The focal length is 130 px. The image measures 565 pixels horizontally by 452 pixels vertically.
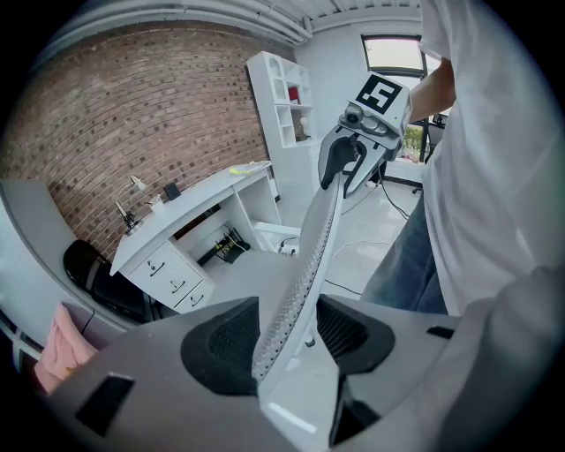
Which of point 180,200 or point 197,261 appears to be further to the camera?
point 197,261

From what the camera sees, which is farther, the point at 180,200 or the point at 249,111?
the point at 249,111

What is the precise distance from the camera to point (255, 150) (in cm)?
150.9

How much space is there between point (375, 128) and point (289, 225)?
4.573 ft

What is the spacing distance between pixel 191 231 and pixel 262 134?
4.700 feet

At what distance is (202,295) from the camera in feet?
2.69

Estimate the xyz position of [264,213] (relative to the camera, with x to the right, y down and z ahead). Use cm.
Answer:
(-21.9, -15.4, 138.8)

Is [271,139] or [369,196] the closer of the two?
[271,139]

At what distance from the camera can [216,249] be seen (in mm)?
1386

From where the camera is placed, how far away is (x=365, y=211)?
4.720 ft

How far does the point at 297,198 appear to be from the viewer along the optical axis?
1.81 m

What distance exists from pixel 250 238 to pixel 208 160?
2.877 ft

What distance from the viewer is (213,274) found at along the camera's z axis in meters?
1.18

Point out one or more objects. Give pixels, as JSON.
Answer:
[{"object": "brick wall", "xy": [124, 106]}]

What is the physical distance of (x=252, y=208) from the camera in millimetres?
1481

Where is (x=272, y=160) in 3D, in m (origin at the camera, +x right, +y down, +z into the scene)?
(-0.170, -0.899, 1.654)

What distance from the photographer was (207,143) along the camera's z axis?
104.8cm

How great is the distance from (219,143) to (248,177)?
2.292 ft
